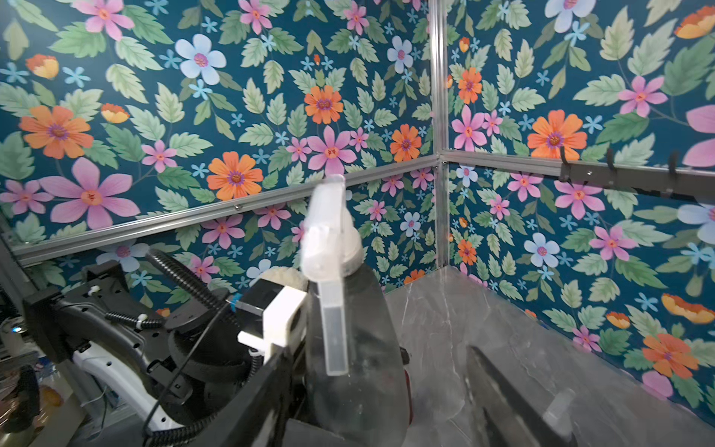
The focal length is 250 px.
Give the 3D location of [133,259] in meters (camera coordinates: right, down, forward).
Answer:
(-0.500, 0.074, 0.593)

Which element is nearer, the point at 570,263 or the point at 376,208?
the point at 570,263

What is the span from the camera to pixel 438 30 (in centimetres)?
72.9

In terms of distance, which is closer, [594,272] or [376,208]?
[594,272]

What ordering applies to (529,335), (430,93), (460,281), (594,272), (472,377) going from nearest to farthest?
(472,377)
(594,272)
(529,335)
(430,93)
(460,281)

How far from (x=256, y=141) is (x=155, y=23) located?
25.9 centimetres

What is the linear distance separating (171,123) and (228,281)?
372 millimetres

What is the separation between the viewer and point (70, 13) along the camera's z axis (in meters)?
0.460

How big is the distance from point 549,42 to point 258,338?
27.89 inches

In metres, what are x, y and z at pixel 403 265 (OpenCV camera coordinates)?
(0.173, 0.142, 0.924)

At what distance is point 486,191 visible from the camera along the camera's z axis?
28.73 inches

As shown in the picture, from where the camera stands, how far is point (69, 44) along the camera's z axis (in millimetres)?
468

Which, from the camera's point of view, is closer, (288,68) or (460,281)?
(288,68)

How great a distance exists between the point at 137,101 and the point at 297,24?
1.231ft

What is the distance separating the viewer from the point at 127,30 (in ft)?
1.614

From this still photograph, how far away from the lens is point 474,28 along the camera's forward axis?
2.106 ft

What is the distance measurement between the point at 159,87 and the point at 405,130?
0.612 metres

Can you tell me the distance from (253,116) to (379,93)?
352 millimetres

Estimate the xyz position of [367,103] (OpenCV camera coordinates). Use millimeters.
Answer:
(33, -322, 717)

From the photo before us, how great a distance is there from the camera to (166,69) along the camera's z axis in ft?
1.725

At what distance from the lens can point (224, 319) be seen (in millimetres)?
251

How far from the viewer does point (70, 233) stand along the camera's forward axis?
53.4 centimetres

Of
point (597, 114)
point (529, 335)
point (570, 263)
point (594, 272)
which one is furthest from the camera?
point (529, 335)
